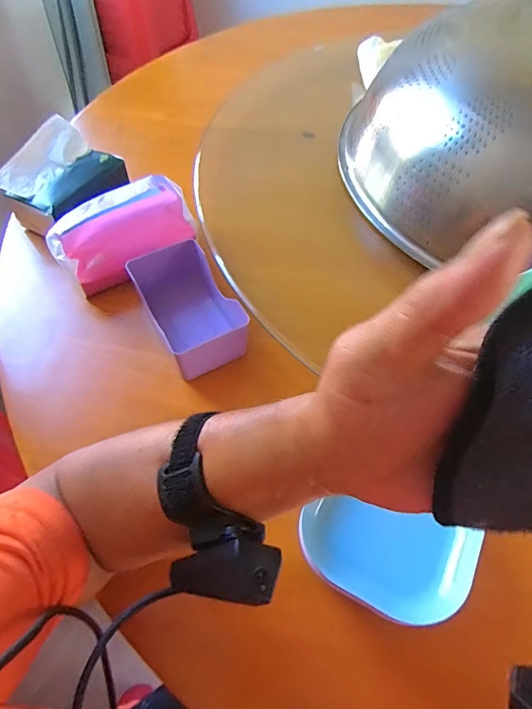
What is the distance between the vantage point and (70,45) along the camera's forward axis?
1.467 metres

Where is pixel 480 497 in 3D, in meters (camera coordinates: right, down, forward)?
(0.087, 0.058, 0.183)

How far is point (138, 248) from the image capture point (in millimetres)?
529

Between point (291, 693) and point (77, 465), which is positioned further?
point (291, 693)

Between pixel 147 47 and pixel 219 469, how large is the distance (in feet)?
5.705

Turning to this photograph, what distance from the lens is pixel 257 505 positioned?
24.6cm

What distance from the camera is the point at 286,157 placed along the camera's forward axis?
69.0 centimetres

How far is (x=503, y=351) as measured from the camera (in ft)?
0.521

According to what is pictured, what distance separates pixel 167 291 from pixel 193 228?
10.0cm

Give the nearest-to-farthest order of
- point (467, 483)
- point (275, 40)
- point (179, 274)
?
point (467, 483)
point (179, 274)
point (275, 40)

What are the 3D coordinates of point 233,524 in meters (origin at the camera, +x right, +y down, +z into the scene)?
(-0.019, 0.099, 0.255)

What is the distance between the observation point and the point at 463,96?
478 mm

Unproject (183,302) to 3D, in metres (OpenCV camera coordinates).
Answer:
(-0.099, -0.061, 0.512)

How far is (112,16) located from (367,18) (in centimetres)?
91.5

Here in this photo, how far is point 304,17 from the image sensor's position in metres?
1.041

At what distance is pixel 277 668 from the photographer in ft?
1.197

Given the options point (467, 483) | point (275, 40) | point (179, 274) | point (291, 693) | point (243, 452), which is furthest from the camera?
point (275, 40)

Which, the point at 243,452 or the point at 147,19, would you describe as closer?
the point at 243,452

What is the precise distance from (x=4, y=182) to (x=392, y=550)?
2.027 ft

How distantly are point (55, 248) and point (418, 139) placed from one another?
0.465m

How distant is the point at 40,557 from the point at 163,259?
0.332 m

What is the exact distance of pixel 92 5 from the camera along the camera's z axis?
4.529 ft
